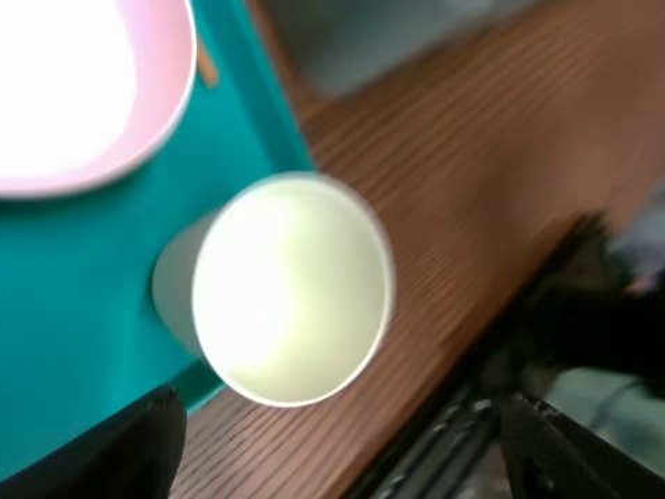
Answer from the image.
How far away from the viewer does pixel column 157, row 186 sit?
20.6 cm
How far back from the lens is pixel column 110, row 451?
6.9 cm
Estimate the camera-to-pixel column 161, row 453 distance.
8.7 cm
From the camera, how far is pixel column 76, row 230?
18.7 cm
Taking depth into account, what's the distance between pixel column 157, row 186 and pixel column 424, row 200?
17.6 cm
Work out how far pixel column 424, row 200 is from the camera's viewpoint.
30.9 cm
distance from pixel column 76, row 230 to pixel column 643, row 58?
65.1 cm
